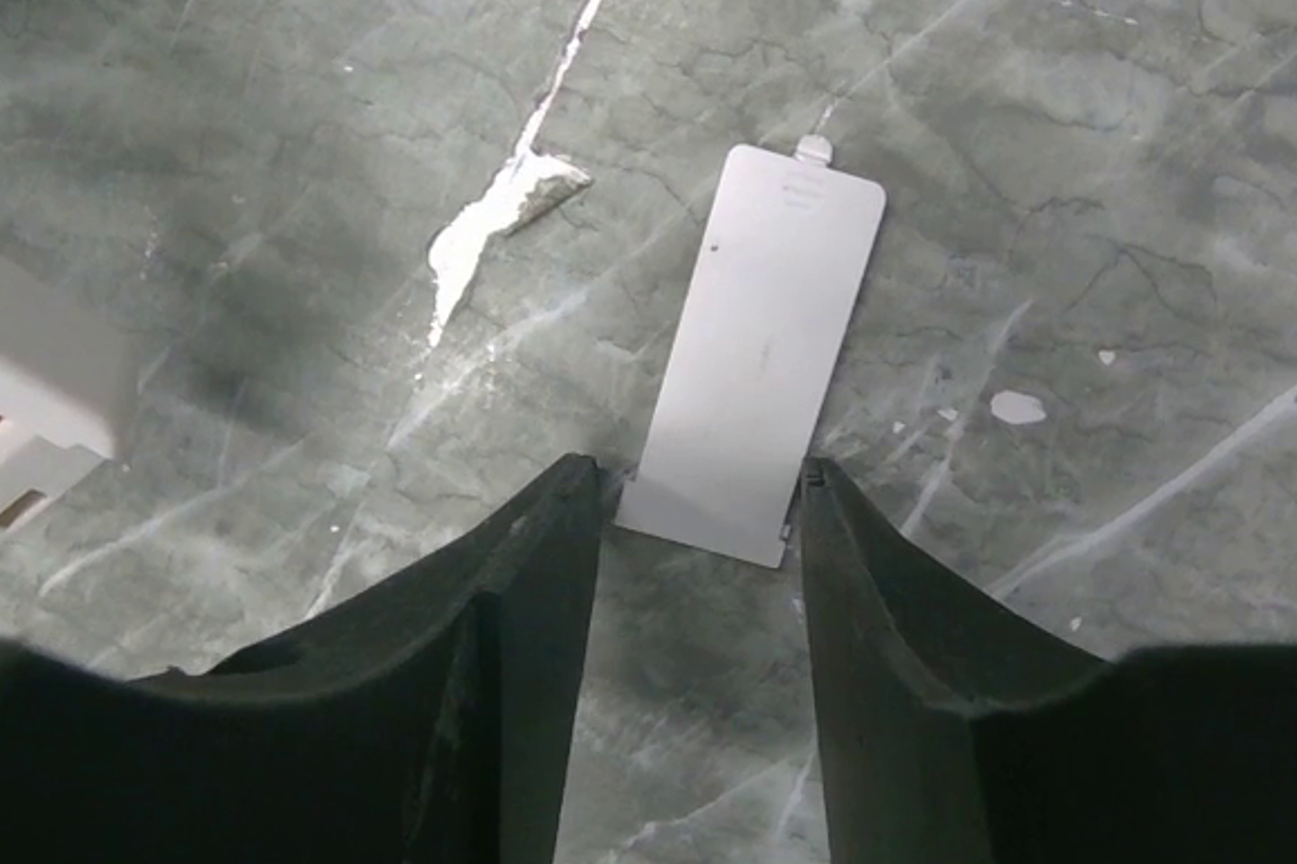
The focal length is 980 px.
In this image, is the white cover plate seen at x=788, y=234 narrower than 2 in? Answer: yes
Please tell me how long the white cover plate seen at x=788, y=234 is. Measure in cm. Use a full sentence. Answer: Measured along its longest side, the white cover plate seen at x=788, y=234 is about 6.2 cm.
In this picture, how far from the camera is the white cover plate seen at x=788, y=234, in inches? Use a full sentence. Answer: The camera is separated from the white cover plate seen at x=788, y=234 by 5.7 in.
